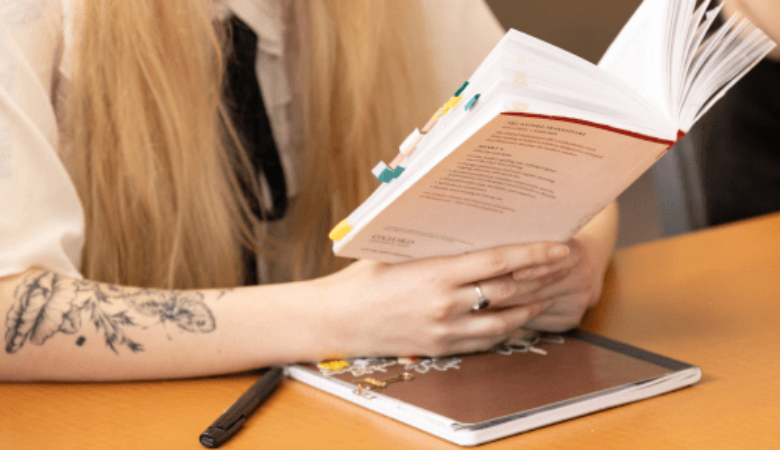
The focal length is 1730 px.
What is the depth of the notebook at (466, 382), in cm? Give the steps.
Edge pixels: (285, 369), (700, 377)
Actual size ≈ 26.9 cm
Apparent size = sqrt((700 - 285)^2 + (377 - 369)^2) = 415 px
Depth = focal length * actual size / apparent size = 1730 * 26.9 / 415 = 112.1 cm
